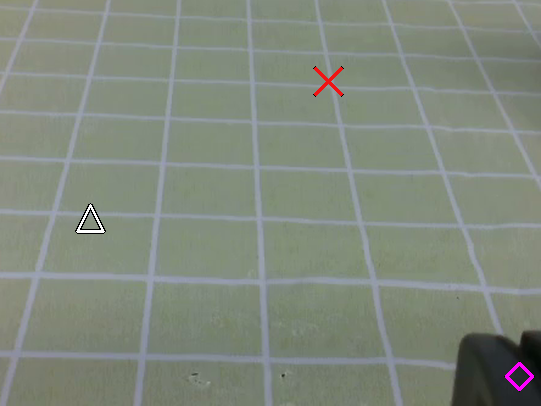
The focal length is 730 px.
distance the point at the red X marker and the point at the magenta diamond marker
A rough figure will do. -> 404 millimetres
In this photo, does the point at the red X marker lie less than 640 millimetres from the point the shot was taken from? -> yes
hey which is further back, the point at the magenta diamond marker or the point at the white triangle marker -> the point at the white triangle marker
